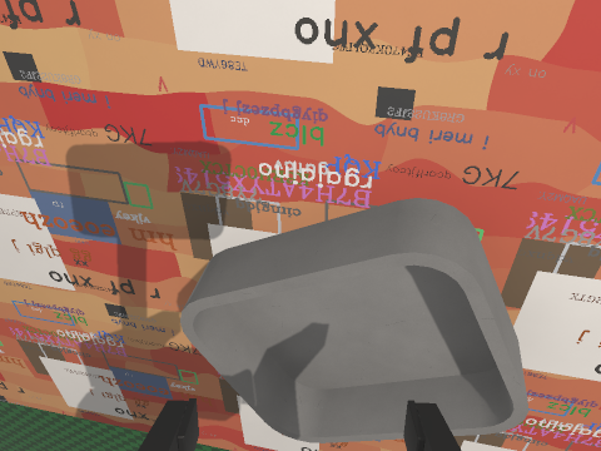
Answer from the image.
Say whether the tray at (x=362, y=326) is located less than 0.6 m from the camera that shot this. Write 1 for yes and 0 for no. 1
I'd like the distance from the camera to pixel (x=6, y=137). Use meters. Approximately 0.244 m
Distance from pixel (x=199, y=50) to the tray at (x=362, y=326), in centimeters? Approximately 16.8 cm
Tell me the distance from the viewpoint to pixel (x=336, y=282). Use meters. Approximately 0.252 m
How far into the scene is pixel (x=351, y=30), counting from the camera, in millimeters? Approximately 173 mm
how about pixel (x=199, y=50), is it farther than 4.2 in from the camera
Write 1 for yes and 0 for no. 1
